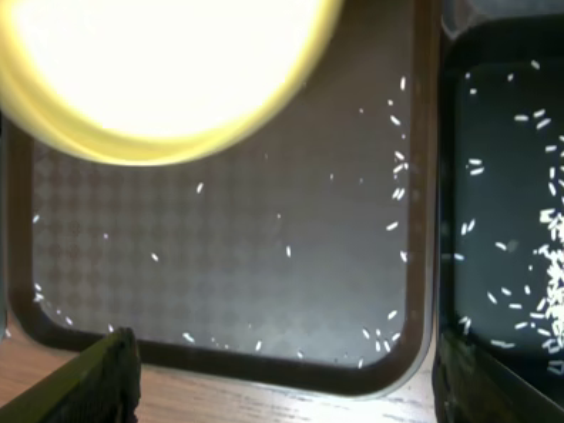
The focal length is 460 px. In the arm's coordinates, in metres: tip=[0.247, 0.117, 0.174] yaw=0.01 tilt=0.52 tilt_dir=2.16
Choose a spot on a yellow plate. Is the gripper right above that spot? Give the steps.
Yellow plate: pixel (147, 46)
Where the gripper would land: (376, 261)
Gap right in the picture ~ -0.102 m
Gap up in the picture ~ 0.110 m
Picture right, in the arm's axes = (cos(yaw), sin(yaw)) = (cos(0.01), sin(0.01)) = (1.000, 0.010)
Picture up, in the arm's axes = (-sin(yaw), cos(yaw)) = (-0.010, 1.000)
Move = gap right * picture right + gap up * picture up = -0.102 * (1.000, 0.010) + 0.110 * (-0.010, 1.000) = (-0.103, 0.109) m
Goal = tip + move = (0.247, 0.117) + (-0.103, 0.109) = (0.144, 0.226) m
Distance to move = sqrt((-0.103)**2 + 0.109**2) = 0.150 m
Lined up (within 0.02 m)? 0.150 >= 0.02, so no
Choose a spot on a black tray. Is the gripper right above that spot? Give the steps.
Black tray: pixel (225, 292)
Where the gripper would land: (376, 261)
Gap right in the picture ~ -0.096 m
Gap up in the picture ~ -0.024 m
Picture right, in the arm's axes = (cos(yaw), sin(yaw)) = (cos(0.01), sin(0.01)) = (1.000, 0.010)
Picture up, in the arm's axes = (-sin(yaw), cos(yaw)) = (-0.010, 1.000)
Move = gap right * picture right + gap up * picture up = -0.096 * (1.000, 0.010) + (-0.024) * (-0.010, 1.000) = (-0.096, -0.025) m
Goal = tip + move = (0.247, 0.117) + (-0.096, -0.025) = (0.151, 0.092) m
Distance to move = sqrt((-0.096)**2 + (-0.025)**2) = 0.099 m
Lined up (within 0.02 m)? 0.099 >= 0.02, so no
